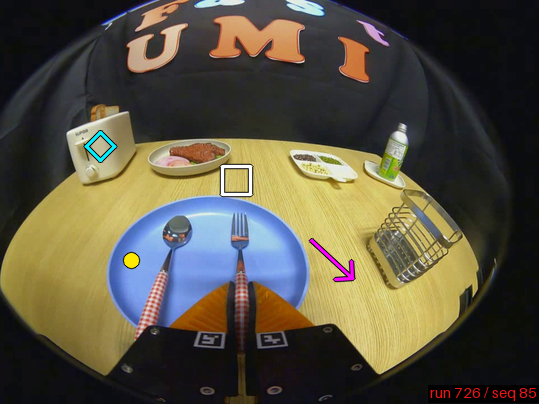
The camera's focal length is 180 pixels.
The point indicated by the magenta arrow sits 19.1 cm from the camera.
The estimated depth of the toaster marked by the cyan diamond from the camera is 24.3 cm.
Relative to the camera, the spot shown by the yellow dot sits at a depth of 14.9 cm.
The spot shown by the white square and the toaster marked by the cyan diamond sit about 31.7 cm from each other.
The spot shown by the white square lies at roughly 35.3 cm from the camera.
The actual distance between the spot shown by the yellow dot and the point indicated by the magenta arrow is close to 26.0 cm.
